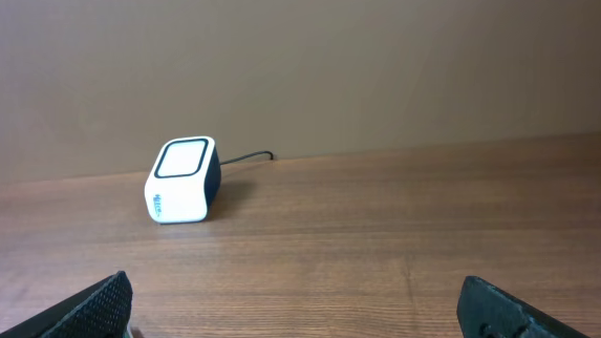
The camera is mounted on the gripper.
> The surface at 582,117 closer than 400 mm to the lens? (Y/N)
N.
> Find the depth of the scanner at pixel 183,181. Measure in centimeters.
Approximately 47.4 cm.
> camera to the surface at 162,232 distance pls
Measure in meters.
Approximately 0.475 m.
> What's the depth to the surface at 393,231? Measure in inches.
Approximately 16.3 in.
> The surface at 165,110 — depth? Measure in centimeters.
Approximately 62.7 cm.
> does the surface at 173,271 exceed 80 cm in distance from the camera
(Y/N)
N.
